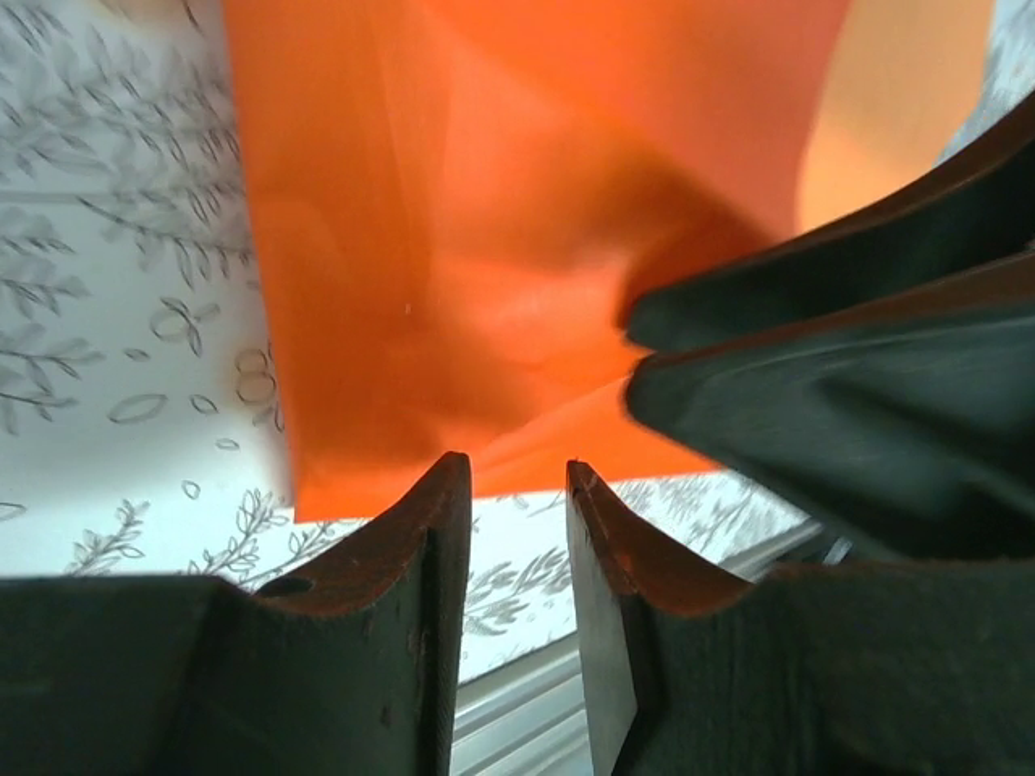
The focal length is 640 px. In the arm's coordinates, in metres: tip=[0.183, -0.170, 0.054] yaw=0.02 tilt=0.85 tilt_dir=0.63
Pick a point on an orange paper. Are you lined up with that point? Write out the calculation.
Orange paper: at (440, 181)
Going straight down, the gripper lands at: (433, 421)
Offset right in the picture ≈ 0.004 m
Offset up in the picture ≈ 0.062 m
Picture right, in the arm's axes = (cos(yaw), sin(yaw)) = (cos(0.02), sin(0.02)) = (1.000, 0.020)
Picture up, in the arm's axes = (-sin(yaw), cos(yaw)) = (-0.020, 1.000)
Move = offset right × picture right + offset up × picture up = 0.004 × (1.000, 0.020) + 0.062 × (-0.020, 1.000) = (0.003, 0.062) m
Goal = tip + move = (0.183, -0.170) + (0.003, 0.062) = (0.186, -0.108) m
Distance to move = √(0.003² + 0.062²) = 0.062 m
Lined up (within 0.02 m)? 0.062 ≥ 0.02, so no
